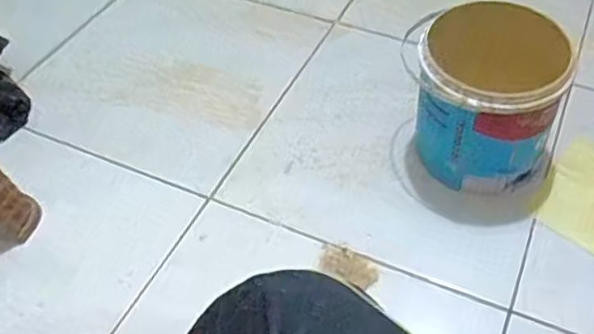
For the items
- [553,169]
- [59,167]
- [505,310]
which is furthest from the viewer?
[59,167]

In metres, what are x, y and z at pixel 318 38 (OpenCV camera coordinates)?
(0.038, -0.220, 1.016)

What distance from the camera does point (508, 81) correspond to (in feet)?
2.45

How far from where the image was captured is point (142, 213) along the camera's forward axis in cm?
82.1

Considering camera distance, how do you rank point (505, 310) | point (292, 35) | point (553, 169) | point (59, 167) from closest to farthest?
point (505, 310) → point (553, 169) → point (59, 167) → point (292, 35)

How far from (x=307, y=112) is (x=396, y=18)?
0.859 feet

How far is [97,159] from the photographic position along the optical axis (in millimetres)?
885

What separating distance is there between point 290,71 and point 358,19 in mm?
163

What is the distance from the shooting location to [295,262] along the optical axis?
755 millimetres

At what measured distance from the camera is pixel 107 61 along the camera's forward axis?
0.99 meters

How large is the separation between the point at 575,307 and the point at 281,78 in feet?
1.76

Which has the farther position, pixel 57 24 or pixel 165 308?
pixel 57 24

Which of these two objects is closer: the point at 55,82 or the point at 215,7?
the point at 55,82

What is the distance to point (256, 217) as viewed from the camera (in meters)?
0.80

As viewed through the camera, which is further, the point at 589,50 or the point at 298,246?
the point at 589,50

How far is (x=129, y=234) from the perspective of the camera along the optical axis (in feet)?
2.63

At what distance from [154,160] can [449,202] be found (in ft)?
1.36

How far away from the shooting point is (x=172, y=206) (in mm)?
820

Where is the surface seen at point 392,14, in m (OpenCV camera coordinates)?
(0.166, -0.266, 1.021)

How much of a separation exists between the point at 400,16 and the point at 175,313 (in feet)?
2.00

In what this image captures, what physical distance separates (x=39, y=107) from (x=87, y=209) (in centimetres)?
21.2

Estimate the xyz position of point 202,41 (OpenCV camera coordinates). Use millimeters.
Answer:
(-157, -213, 1025)

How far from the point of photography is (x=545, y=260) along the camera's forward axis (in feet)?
2.36
